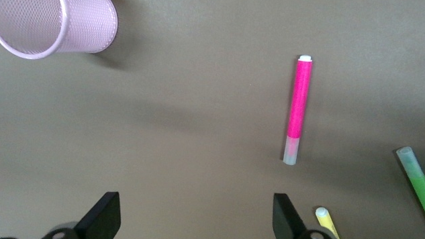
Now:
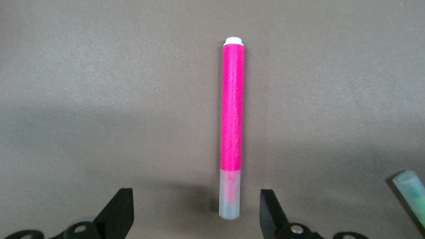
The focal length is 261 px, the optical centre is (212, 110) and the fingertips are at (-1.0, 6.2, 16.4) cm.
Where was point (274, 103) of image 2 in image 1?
[327, 98]
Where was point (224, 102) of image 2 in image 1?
[294, 97]
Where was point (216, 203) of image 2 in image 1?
[282, 154]
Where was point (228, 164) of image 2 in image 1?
[292, 134]
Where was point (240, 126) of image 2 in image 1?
[302, 112]
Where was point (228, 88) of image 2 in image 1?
[298, 89]
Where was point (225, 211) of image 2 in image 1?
[287, 159]
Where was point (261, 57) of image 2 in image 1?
[323, 67]
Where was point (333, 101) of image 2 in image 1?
[365, 97]
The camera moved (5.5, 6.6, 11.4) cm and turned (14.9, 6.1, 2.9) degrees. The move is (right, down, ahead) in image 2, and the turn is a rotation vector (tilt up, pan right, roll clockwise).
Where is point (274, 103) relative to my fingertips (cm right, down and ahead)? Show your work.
Same point in image 1: (327, 98)
Lens distortion: small
Corrected for the turn = (327, 98) rotated by (-14.9, -6.1, -2.9) degrees = (298, 161)
Parallax in y = 161 - 103 = 58 px
Pixels from centre = 161 - 110 = 51 px
Depth = (focal length × move down - pixels from centre × move ahead) / parallax = (261 × 6.6 - 51 × 11.4) / 58 = (1722.6 - 581.4) / 58 = 1141.2 / 58 = 19.7 cm
Right of the camera = (x - centre x) × depth / focal length = (274 - 212) × 19.7 / 261 = 4.7 cm
Down from the camera = (y - centre y) × depth / focal length = (103 - 110) × 19.7 / 261 = -0.5 cm
From the fingertips = (right, down, depth) - fingertips = (4.7, -0.5, 19.7) - (-1.0, 6.2, 16.4) = (5.7, -6.7, 3.3) cm
Between the fingers? no
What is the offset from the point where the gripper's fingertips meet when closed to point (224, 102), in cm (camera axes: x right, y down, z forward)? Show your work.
Same point in image 1: (294, 97)
Lens distortion: small
Corrected for the turn = (294, 97) rotated by (-14.9, -6.1, -2.9) degrees = (266, 162)
Parallax in y = 162 - 102 = 60 px
Pixels from centre = 162 - 110 = 52 px
Depth = (focal length × move down - pixels from centre × move ahead) / parallax = (261 × 6.6 - 52 × 11.4) / 60 = (1722.6 - 592.8) / 60 = 1129.8 / 60 = 18.8 cm
Right of the camera = (x - centre x) × depth / focal length = (224 - 212) × 18.8 / 261 = 0.9 cm
Down from the camera = (y - centre y) × depth / focal length = (102 - 110) × 18.8 / 261 = -0.6 cm
From the fingertips = (right, down, depth) - fingertips = (0.9, -0.6, 18.8) - (-1.0, 6.2, 16.4) = (1.9, -6.8, 2.4) cm
Between the fingers? no
